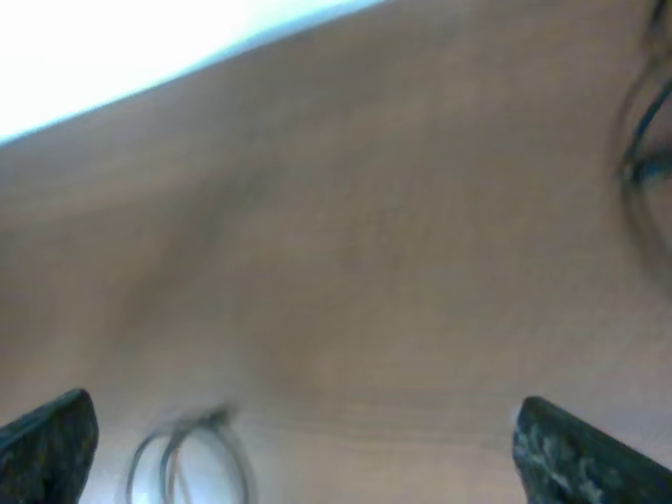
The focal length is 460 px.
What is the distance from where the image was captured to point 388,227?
0.41 metres

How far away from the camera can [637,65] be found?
1.160ft

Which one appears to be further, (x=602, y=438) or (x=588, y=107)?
(x=588, y=107)

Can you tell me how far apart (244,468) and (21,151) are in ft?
1.92

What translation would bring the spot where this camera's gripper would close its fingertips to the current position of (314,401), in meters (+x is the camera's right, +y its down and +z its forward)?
(-0.014, 0.100, 0.314)

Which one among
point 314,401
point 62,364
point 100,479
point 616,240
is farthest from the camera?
point 62,364

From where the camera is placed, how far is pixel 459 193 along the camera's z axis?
15.34 inches

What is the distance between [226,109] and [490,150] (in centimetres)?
29.4

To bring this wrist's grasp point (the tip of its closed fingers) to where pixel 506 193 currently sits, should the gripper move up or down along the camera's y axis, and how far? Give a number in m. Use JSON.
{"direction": "up", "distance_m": 0.082}

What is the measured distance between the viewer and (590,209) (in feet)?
1.15

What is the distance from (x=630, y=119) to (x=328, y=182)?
0.812ft

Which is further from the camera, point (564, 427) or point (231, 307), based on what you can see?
point (231, 307)

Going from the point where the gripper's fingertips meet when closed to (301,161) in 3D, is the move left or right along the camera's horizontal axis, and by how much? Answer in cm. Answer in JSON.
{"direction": "left", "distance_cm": 2.9}

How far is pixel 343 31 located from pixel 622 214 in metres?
0.31

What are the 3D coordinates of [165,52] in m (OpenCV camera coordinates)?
(-0.195, -0.229, 0.508)

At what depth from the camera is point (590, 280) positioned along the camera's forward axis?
34.1cm

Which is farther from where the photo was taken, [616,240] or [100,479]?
[100,479]

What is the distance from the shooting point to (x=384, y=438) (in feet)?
1.24

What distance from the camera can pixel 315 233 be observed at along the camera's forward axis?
1.437 ft

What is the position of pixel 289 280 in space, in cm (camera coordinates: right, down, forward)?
(-4.6, 2.8, 44.0)

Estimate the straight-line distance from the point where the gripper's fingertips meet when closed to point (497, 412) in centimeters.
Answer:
29.7

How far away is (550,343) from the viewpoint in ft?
1.13

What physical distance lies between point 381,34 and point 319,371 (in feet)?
1.08

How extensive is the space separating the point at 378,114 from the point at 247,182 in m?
0.15

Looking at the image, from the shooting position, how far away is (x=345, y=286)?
416 millimetres

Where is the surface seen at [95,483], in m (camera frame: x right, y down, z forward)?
(-0.271, 0.262, 0.494)

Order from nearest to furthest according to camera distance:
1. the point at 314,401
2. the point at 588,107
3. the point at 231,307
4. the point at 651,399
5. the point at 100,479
1. the point at 651,399
2. the point at 588,107
3. the point at 314,401
4. the point at 231,307
5. the point at 100,479
